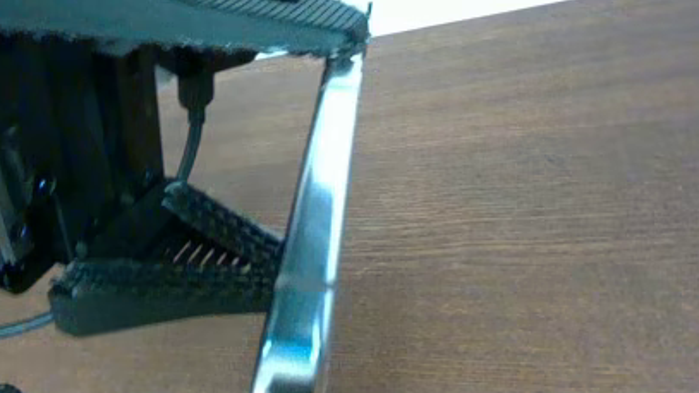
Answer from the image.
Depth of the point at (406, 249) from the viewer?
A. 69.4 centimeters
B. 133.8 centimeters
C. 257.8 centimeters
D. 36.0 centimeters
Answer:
D. 36.0 centimeters
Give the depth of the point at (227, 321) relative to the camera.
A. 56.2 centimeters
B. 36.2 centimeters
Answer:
B. 36.2 centimeters
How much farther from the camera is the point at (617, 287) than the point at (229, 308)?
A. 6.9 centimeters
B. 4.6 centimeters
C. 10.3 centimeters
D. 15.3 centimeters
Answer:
D. 15.3 centimeters
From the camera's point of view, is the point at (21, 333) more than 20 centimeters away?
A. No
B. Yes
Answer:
B. Yes
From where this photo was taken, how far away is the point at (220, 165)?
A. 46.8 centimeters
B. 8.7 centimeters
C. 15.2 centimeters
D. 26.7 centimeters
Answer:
A. 46.8 centimeters
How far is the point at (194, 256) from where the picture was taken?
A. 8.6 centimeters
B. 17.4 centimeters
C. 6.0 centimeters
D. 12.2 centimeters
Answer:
B. 17.4 centimeters
